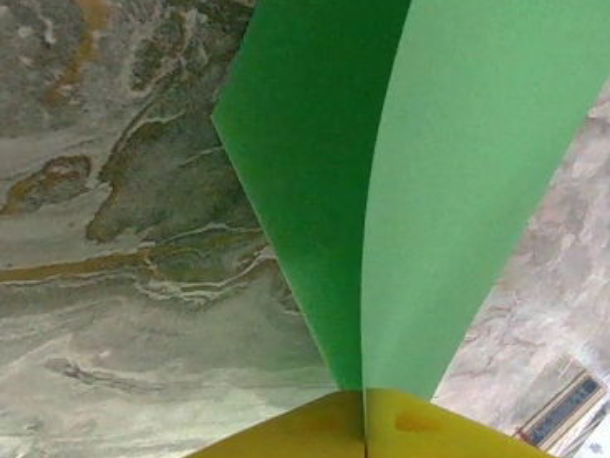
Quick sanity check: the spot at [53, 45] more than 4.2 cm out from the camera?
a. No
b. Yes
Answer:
b
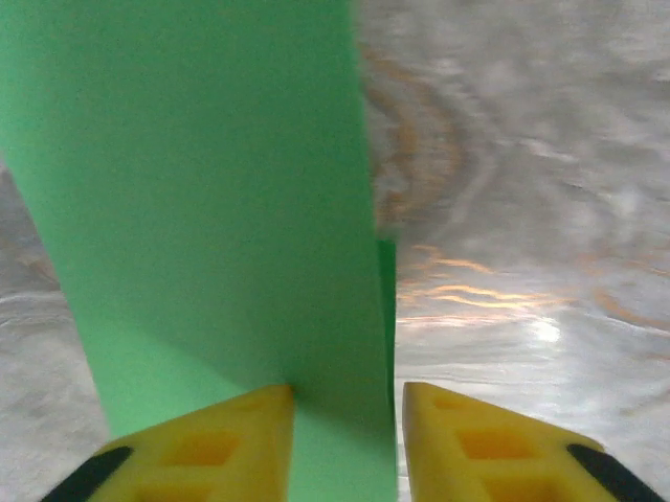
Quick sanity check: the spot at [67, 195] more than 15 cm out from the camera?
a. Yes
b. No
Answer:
b
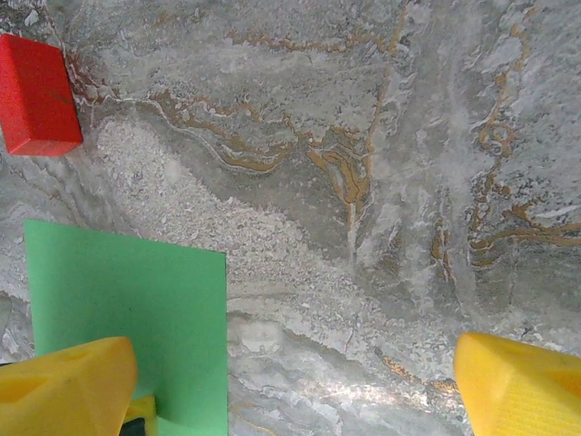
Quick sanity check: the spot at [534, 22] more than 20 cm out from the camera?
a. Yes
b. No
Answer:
b
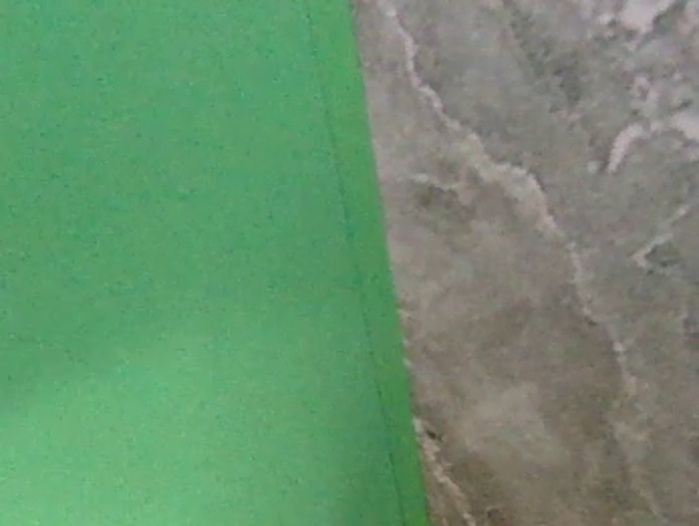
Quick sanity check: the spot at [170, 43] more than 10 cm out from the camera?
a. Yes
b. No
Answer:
b
